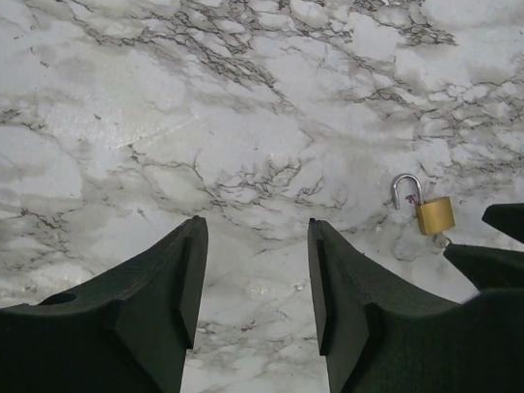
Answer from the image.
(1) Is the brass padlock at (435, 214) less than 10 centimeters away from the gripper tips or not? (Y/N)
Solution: N
